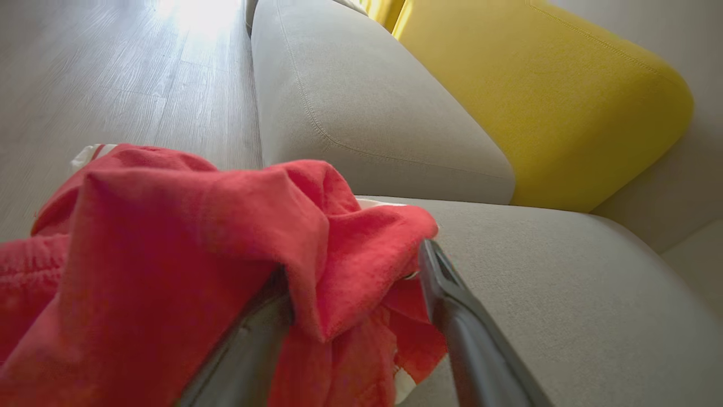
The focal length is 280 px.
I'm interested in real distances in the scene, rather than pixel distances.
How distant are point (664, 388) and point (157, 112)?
123.6 cm

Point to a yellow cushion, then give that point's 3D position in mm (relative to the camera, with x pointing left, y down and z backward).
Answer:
(565, 101), at (-477, -238, -646)

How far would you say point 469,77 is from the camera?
89.4 cm

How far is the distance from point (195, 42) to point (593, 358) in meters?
1.673

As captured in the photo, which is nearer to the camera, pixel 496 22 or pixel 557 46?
pixel 557 46

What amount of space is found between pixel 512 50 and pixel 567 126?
0.300 metres

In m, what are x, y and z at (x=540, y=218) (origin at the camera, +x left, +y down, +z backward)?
(-0.330, 0.027, -0.514)

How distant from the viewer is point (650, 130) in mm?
592

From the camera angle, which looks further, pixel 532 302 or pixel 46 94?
pixel 46 94

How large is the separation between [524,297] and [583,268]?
0.635 ft

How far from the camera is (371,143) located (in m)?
0.487

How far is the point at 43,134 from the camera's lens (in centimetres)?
65.6

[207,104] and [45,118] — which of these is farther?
[207,104]

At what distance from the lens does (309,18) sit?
2.882 feet

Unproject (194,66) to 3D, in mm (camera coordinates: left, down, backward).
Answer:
(671, -553, -1127)

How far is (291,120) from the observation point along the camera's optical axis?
519 mm

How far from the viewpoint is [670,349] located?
14.73 inches

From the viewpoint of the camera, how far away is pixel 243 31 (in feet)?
5.142
